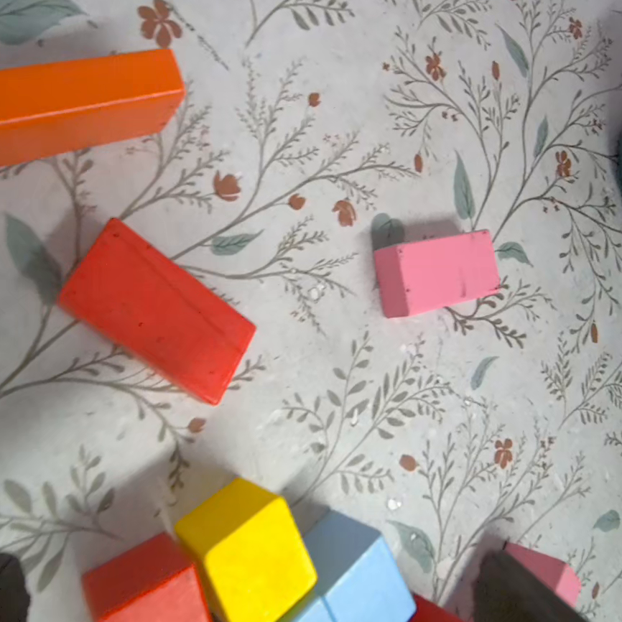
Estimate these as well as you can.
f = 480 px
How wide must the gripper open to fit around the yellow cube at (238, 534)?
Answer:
Around 32 mm.
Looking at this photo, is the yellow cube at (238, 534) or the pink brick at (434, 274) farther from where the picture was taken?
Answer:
The pink brick.
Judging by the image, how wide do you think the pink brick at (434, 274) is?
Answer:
Around 28 mm.
